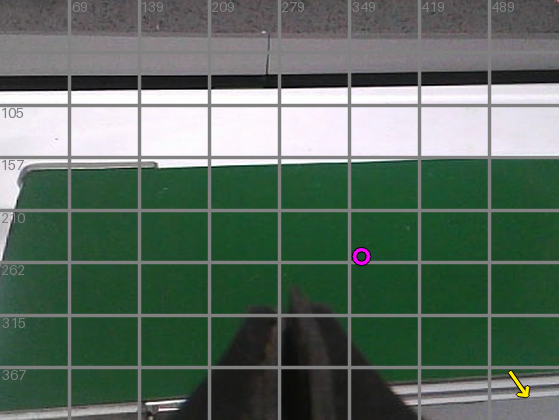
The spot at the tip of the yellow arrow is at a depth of 0.31 m.
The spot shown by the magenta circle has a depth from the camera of 0.35 m.
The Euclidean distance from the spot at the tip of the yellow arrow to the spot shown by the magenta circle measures 0.11 m.
